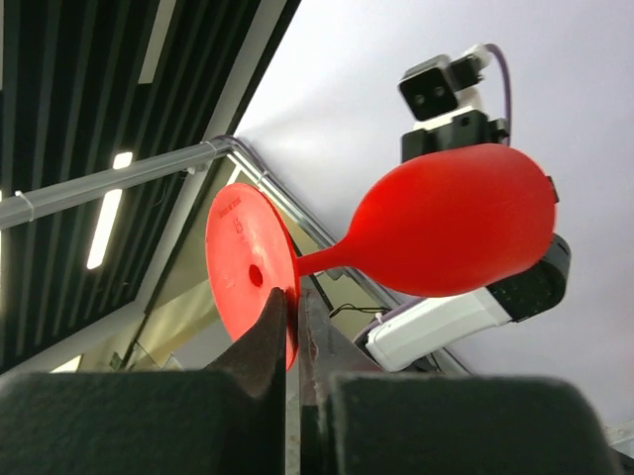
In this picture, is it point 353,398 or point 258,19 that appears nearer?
point 353,398

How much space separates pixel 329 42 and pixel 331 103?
0.11 metres

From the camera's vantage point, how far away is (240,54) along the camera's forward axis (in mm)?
2616

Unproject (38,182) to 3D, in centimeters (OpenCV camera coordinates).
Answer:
(-144.0, -28.4, 213.8)

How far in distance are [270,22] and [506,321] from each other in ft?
8.05

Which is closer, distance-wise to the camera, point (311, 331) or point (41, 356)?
point (311, 331)

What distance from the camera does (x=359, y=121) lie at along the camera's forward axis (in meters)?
0.81

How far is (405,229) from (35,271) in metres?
3.22

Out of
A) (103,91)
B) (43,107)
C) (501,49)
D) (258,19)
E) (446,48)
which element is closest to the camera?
(501,49)

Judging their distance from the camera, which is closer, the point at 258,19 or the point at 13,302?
the point at 258,19

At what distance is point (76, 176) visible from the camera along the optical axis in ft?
7.67

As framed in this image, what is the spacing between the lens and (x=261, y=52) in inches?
99.98

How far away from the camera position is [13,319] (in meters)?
2.94

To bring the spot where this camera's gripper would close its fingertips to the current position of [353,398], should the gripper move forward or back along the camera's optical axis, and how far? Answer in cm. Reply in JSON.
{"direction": "back", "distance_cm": 11.6}

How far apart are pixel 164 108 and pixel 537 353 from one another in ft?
7.67

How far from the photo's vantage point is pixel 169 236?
11.947 feet

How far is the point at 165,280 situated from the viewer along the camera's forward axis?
4.06 meters

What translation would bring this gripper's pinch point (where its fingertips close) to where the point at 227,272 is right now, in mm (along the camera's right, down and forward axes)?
(-31, -5, 31)

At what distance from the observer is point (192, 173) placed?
321.1 centimetres

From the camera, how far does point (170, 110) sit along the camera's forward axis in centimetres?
253.4

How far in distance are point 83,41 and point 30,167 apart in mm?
710

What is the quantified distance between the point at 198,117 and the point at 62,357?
8.158 feet

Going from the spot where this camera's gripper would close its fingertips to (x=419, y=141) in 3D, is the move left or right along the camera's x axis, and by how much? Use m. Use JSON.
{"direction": "right", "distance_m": 0.089}

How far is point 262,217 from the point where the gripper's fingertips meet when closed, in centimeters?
3.0

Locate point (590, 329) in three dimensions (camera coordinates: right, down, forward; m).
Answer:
(0.452, 0.152, 0.720)

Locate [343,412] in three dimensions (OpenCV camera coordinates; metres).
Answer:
(0.002, 0.013, 0.032)

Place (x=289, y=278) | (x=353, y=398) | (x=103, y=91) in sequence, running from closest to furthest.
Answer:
(x=353, y=398) < (x=289, y=278) < (x=103, y=91)
